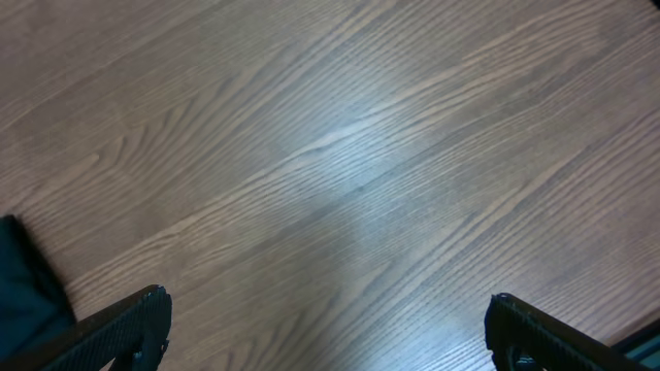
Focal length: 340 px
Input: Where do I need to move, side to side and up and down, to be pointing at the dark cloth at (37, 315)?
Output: left by 31.1 cm / down by 20.6 cm
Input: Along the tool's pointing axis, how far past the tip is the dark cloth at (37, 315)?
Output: 18.4 cm
